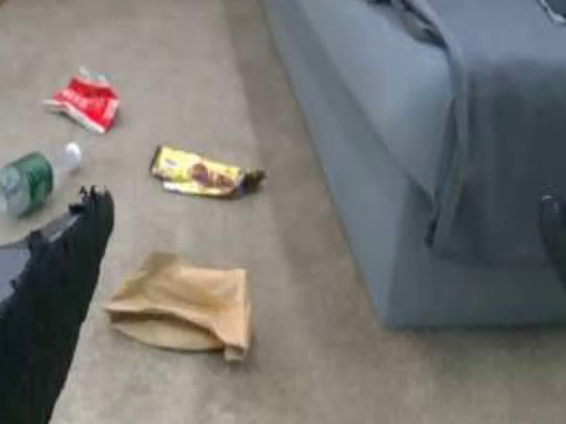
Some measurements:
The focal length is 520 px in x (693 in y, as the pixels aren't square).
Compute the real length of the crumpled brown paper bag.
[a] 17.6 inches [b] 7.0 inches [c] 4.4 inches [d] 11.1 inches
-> [b] 7.0 inches
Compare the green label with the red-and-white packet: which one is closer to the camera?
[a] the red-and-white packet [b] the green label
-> [b] the green label
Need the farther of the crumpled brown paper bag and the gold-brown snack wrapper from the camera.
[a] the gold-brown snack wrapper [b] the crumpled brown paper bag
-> [a] the gold-brown snack wrapper
